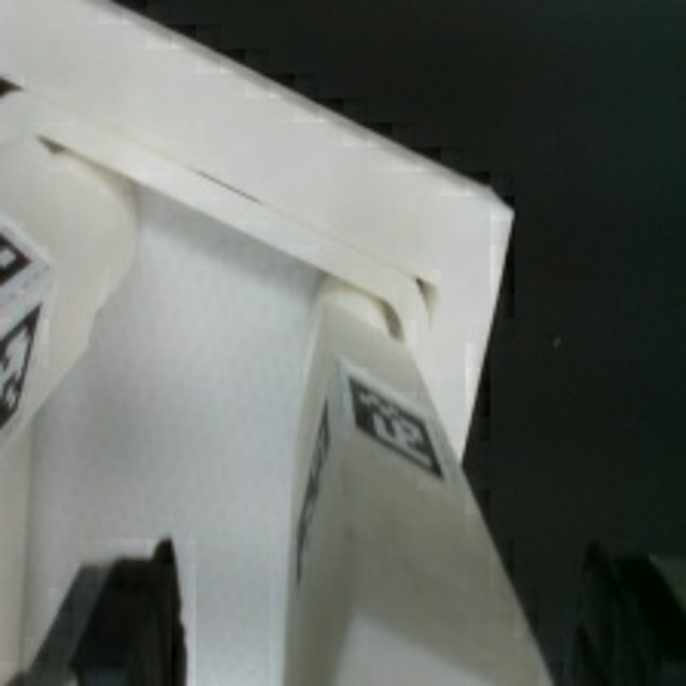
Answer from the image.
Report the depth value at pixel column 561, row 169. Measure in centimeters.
I'd say 19.2 cm.
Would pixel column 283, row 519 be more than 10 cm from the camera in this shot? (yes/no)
Yes
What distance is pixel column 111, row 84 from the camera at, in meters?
Pixel column 111, row 84 sits about 0.157 m away.
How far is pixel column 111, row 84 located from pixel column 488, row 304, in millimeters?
133 mm
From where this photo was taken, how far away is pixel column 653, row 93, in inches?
Depth: 7.4 in.
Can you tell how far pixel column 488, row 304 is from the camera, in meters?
The depth is 0.171 m.
